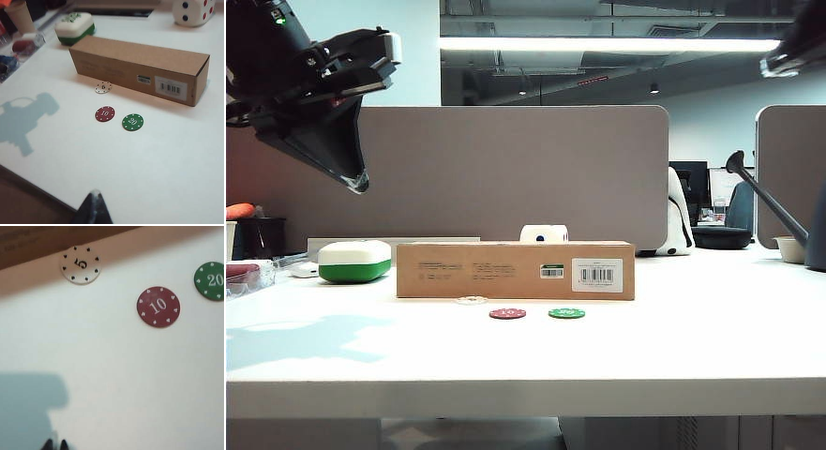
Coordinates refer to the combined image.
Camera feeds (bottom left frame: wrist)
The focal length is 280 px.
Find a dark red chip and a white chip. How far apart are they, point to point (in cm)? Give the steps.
Dark red chip: at (159, 306), depth ≈ 25.6 cm
White chip: at (80, 265), depth ≈ 26.0 cm
Difference in the image plane ≈ 8.2 cm
Depth difference = 26.0 − 25.6 = 0.4 cm
Total distance = √(difference in the image plane² + depth difference²) = √(8.2² + 0.4²) = 8.2 cm
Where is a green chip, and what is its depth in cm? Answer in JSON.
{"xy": [214, 282], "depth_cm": 26.4}
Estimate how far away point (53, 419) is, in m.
0.228
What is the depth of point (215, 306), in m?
0.259
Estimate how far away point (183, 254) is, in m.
0.271
